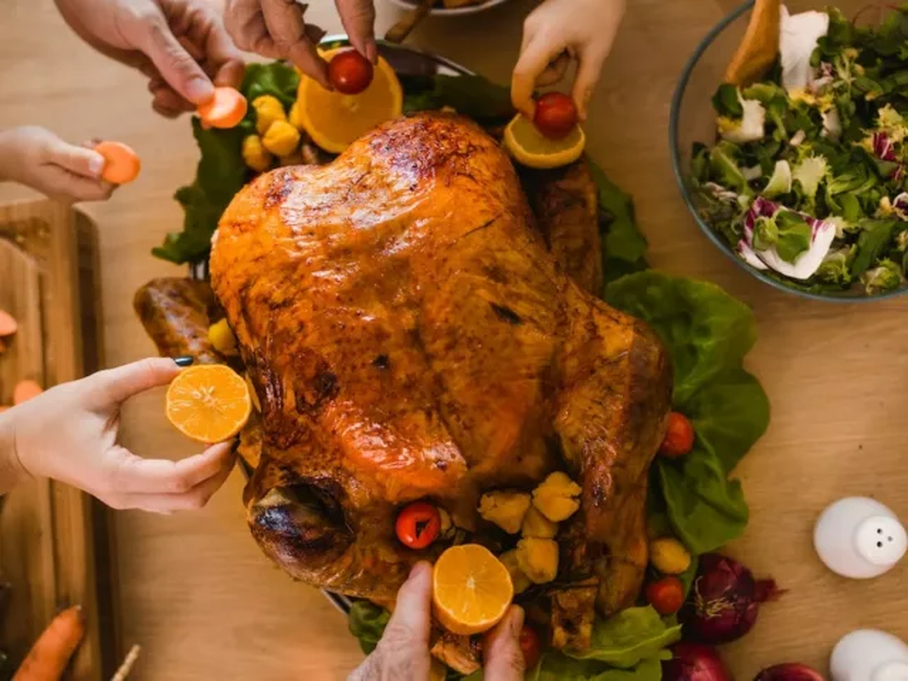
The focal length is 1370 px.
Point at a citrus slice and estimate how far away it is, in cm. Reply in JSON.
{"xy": [348, 109], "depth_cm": 95.6}
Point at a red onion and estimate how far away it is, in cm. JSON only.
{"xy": [724, 600], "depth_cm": 92.1}
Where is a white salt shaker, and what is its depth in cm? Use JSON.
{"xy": [859, 538], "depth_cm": 90.5}
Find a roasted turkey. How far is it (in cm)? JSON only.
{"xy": [430, 358], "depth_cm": 82.6}
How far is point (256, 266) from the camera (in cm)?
84.7
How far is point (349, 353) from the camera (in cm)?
82.1
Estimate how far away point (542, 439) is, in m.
0.84
